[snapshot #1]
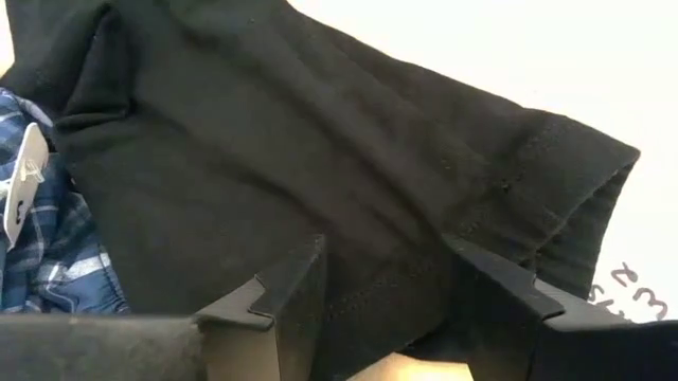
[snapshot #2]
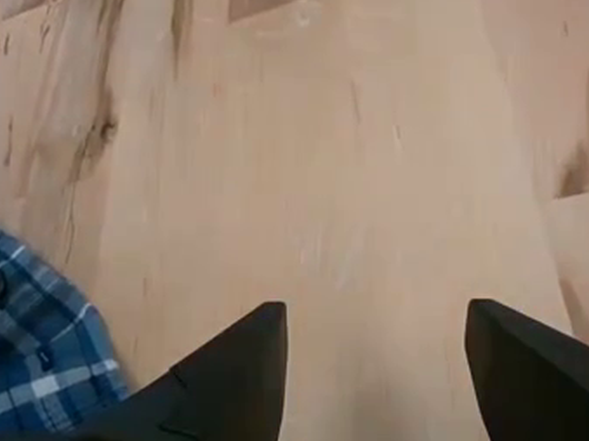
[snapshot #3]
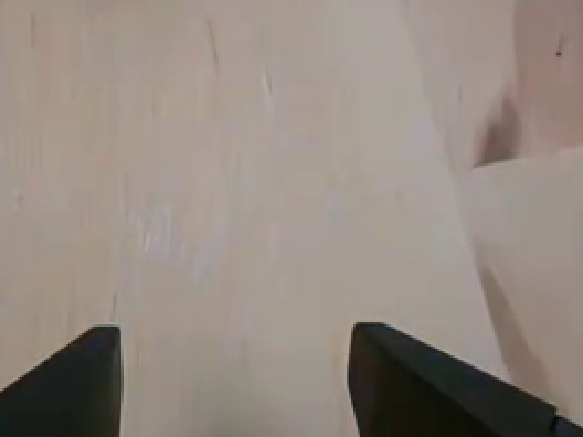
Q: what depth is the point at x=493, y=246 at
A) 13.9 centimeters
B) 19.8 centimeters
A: A
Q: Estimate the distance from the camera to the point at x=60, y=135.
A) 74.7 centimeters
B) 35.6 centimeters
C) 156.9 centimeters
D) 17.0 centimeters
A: D
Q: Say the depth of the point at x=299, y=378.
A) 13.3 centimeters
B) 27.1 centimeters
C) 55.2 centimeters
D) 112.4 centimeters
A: A
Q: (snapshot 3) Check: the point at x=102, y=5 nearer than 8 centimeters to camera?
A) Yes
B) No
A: B
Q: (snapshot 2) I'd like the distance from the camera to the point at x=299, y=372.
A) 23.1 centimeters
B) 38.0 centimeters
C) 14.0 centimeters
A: C
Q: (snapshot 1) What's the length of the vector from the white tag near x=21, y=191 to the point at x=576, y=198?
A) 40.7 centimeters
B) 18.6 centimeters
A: B
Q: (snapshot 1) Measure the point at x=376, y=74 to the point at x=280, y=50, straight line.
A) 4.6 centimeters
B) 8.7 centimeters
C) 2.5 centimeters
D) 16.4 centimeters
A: A
